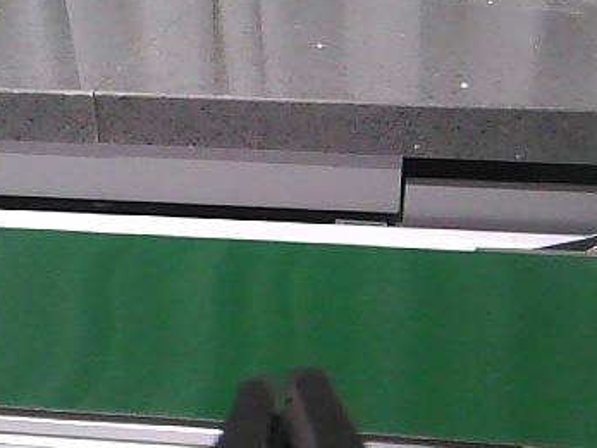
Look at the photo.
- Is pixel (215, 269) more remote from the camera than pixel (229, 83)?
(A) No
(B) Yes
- (A) No
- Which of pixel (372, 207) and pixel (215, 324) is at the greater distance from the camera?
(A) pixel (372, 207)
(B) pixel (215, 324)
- (A) pixel (372, 207)
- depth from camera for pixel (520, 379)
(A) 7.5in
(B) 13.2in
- (B) 13.2in
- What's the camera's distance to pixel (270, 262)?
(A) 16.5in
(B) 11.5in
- (A) 16.5in
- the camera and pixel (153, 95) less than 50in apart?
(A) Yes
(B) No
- (A) Yes
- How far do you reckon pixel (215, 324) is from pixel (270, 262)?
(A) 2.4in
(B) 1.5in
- (A) 2.4in
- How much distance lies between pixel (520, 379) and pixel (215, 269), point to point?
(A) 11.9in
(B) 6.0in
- (B) 6.0in
